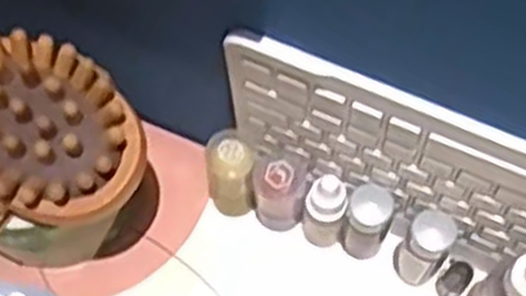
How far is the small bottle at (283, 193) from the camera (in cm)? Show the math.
Endpoints: (279, 156), (279, 231)
True size ≈ 3.8 cm
Size in the image = 231 - 156 = 75 px
Focal length ≈ 900 px
Distance from the camera = focal length · true size / size in the image = 900 · 3.8 / 75 = 45.6 cm
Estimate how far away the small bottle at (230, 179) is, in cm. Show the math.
Endpoints: (230, 129), (230, 216)
True size ≈ 4.5 cm
Size in the image = 216 - 129 = 87 px
Distance from the camera = focal length · true size / size in the image = 900 · 4.5 / 87 = 46.6 cm
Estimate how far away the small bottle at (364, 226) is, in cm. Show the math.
Endpoints: (376, 184), (359, 259)
True size ≈ 3.8 cm
Size in the image = √((376 - 359)² + (259 - 184)²) = 77 px
Distance from the camera = focal length · true size / size in the image = 900 · 3.8 / 77 = 44.4 cm
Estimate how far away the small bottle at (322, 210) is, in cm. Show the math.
Endpoints: (333, 174), (314, 245)
True size ≈ 3.7 cm
Size in the image = √((333 - 314)² + (245 - 174)²) = 73 px
Distance from the camera = focal length · true size / size in the image = 900 · 3.7 / 73 = 45.6 cm
